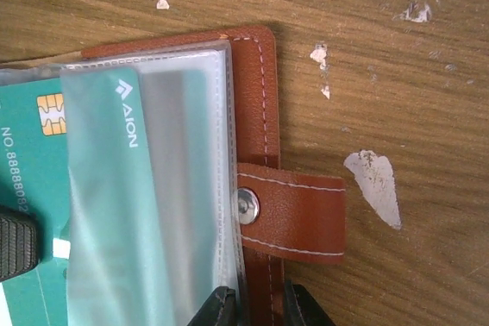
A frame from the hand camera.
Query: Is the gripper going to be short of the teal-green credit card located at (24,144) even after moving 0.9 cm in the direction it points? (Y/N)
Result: Y
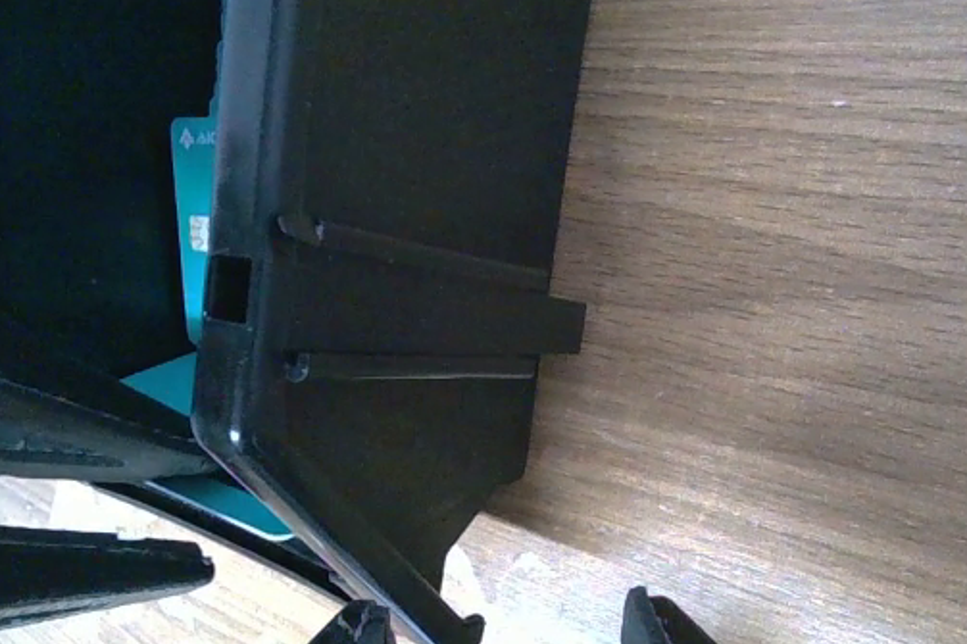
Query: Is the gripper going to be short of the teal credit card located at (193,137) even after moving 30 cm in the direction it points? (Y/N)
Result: N
